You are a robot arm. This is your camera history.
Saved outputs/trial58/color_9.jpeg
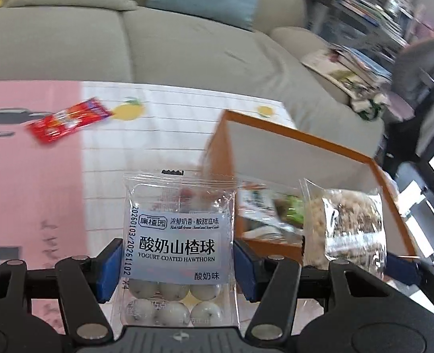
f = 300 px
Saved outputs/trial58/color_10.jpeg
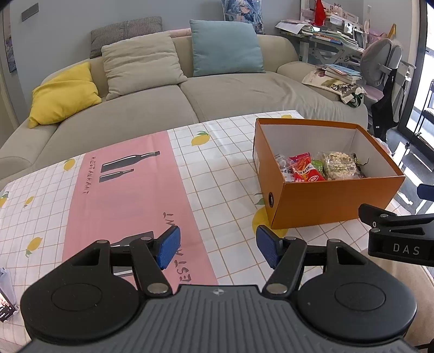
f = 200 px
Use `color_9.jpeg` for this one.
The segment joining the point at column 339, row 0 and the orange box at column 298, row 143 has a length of 122.6 cm.
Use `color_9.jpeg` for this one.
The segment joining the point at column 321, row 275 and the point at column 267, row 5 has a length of 146.0 cm.
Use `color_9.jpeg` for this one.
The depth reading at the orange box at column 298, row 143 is 45.0 cm.
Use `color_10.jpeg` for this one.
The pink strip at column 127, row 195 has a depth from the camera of 42.2 cm.
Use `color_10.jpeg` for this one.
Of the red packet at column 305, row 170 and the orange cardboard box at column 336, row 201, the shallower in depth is the orange cardboard box.
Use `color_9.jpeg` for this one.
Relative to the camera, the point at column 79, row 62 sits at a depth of 58.0 cm.
